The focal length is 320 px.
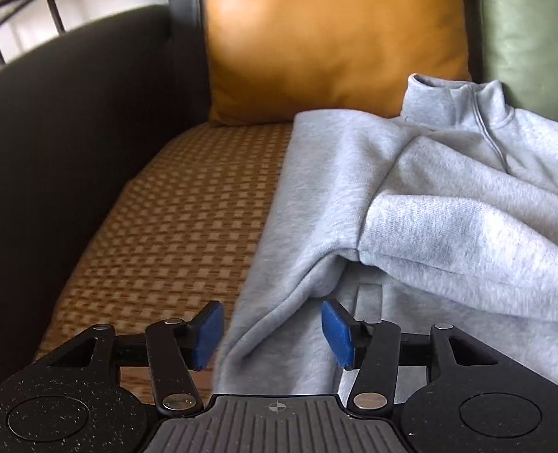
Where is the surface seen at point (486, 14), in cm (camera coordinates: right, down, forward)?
(33.0, -33.5, 35.3)

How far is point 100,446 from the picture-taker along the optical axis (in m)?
0.04

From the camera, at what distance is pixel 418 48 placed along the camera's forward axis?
362 mm

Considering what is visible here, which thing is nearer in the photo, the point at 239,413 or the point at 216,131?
the point at 239,413

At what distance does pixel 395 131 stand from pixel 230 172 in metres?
0.20

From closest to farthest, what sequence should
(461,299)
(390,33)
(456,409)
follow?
(456,409) → (461,299) → (390,33)

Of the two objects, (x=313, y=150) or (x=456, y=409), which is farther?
(x=313, y=150)

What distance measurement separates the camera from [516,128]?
1.150 ft

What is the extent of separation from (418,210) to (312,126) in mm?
199

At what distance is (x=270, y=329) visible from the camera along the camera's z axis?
0.19m

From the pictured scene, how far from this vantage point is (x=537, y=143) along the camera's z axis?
0.33m

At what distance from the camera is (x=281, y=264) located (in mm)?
228

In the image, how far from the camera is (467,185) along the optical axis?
9.88 inches

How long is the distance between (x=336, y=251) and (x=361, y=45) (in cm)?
32.0

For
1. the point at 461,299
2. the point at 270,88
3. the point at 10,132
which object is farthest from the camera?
the point at 270,88

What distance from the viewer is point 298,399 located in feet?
0.20

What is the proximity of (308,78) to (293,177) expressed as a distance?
20.4 cm

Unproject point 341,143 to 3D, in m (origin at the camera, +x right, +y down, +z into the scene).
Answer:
(0.062, -0.082, 0.310)

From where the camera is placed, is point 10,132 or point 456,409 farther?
point 10,132

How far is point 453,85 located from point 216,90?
35.3 cm

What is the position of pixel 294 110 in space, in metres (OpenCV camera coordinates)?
(0.023, -0.173, 0.463)

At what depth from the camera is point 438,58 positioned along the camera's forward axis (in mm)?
367

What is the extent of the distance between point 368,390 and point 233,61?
18.59 inches
